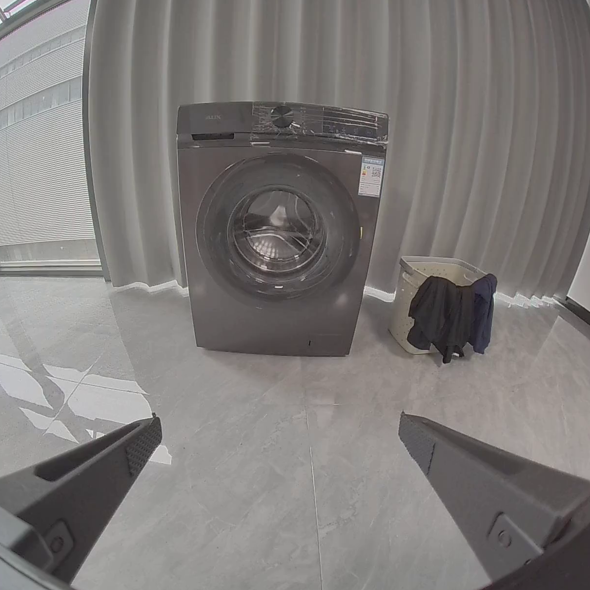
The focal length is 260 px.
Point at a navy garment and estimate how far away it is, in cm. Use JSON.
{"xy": [485, 286], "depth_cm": 80.9}
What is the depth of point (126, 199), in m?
1.20
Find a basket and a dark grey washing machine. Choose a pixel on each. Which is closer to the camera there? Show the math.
Basket: pixel (442, 268), depth ≈ 106.2 cm
Dark grey washing machine: pixel (280, 184), depth ≈ 68.1 cm
Depths: 68.1 < 106.2
Closer to the camera: dark grey washing machine
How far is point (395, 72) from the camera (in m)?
0.90
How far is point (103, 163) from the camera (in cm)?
108.4
